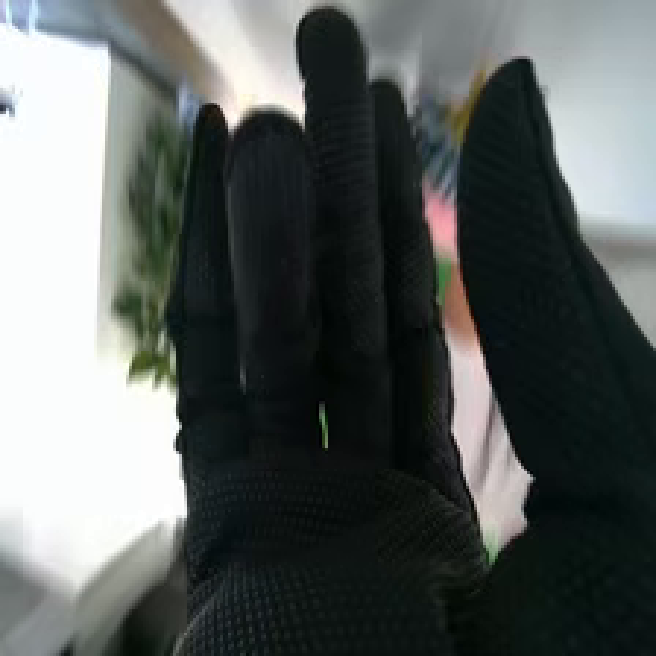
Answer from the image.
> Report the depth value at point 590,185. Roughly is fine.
Around 0.17 metres.
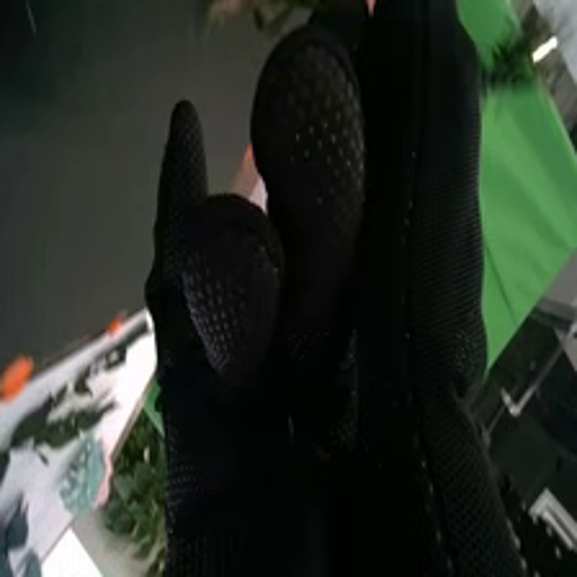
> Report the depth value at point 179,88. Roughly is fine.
Around 0.16 metres.
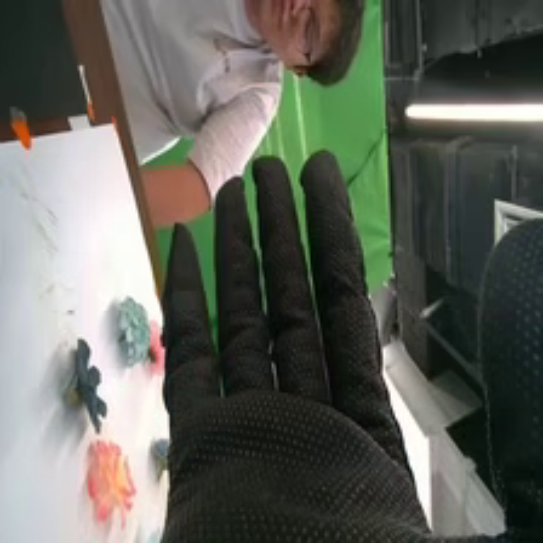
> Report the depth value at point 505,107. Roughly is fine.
Around 1.55 metres.
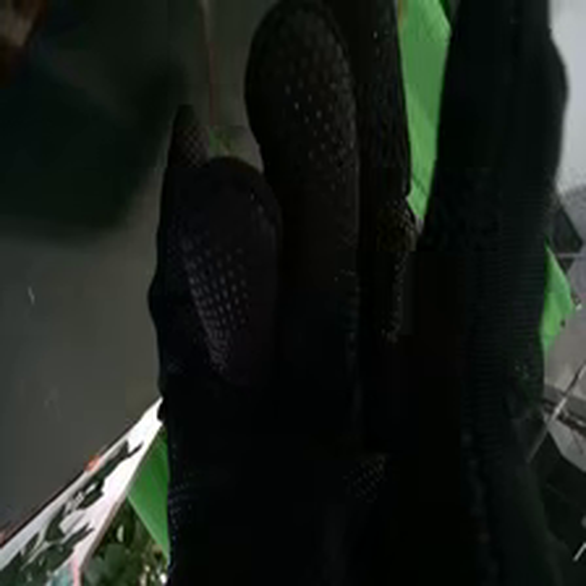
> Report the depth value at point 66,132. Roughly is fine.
Around 0.08 metres.
